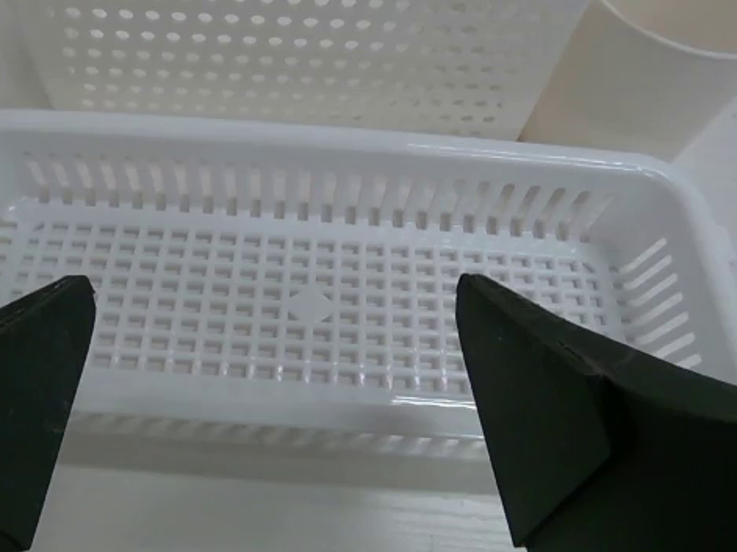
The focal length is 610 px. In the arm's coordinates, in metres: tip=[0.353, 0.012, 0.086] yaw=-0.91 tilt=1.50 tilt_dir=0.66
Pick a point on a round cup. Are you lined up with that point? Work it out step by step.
Round cup: at (687, 16)
Spot straight below the gripper: (270, 383)
Gap right in the picture ≈ 0.168 m
Gap up in the picture ≈ 0.138 m
Picture right, in the arm's axes = (cos(yaw), sin(yaw)) = (cos(-0.91), sin(-0.91)) = (0.614, -0.790)
Picture up, in the arm's axes = (-sin(yaw), cos(yaw)) = (0.790, 0.614)
Move = gap right * picture right + gap up * picture up = 0.168 * (0.614, -0.790) + 0.138 * (0.790, 0.614) = (0.212, -0.048) m
Goal = tip + move = (0.353, 0.012) + (0.212, -0.048) = (0.565, -0.036) m
Length of the move = sqrt(0.212^2 + (-0.048)^2) = 0.217 m
Lined up (within 0.02 m)? 0.217 >= 0.02, so no
